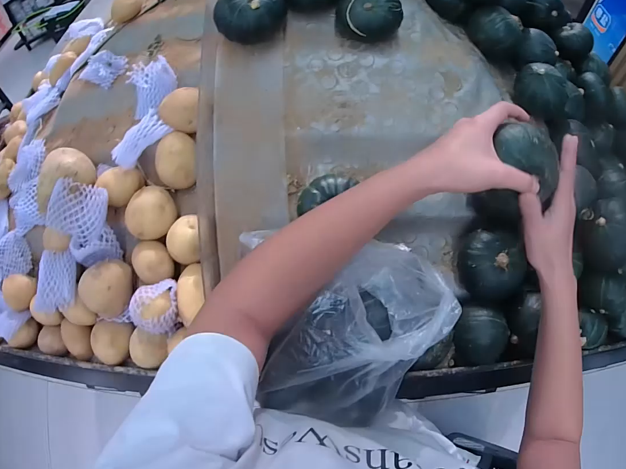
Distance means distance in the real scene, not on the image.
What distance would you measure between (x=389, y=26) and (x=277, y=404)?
0.49m

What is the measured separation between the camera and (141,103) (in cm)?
47.5

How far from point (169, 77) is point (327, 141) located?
0.26 m

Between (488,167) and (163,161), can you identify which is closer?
(488,167)

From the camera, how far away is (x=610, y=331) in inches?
15.48

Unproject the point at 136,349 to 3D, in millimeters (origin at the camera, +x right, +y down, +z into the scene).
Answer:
(-246, 150, 423)

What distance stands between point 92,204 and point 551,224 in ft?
1.80

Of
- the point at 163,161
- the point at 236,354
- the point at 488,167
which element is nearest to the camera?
the point at 236,354

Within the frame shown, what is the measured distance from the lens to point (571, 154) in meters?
0.28

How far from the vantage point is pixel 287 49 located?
0.47 m

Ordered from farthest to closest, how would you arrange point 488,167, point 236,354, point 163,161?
point 163,161 > point 488,167 > point 236,354

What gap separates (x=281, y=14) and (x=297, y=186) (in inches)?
9.98

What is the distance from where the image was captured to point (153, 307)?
394 millimetres

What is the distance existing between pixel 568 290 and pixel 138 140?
545mm

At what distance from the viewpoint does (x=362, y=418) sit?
34.7cm

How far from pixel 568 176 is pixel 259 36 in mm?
418

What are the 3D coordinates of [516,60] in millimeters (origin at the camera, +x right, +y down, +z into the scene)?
(347, -321, 495)

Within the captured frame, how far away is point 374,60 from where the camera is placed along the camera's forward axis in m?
0.46

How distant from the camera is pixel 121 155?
16.79 inches

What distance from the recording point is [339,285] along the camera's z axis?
315mm

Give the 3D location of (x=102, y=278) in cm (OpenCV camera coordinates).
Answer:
(-28.6, 5.2, 41.4)

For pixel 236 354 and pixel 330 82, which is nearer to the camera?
pixel 236 354
